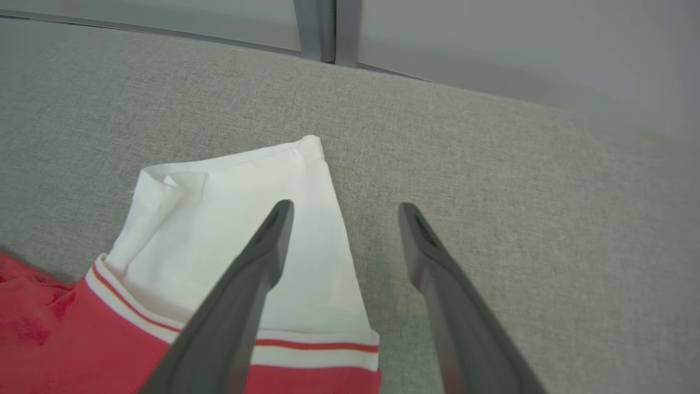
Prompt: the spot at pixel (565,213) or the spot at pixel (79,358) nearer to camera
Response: The spot at pixel (79,358).

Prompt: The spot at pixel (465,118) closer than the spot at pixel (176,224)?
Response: No.

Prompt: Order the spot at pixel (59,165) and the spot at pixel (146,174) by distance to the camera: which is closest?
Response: The spot at pixel (146,174).

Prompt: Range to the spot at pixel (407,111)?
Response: Roughly 193mm.

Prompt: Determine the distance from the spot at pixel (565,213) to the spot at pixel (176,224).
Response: Roughly 239mm.

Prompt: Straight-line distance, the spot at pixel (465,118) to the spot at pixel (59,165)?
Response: Roughly 274mm.

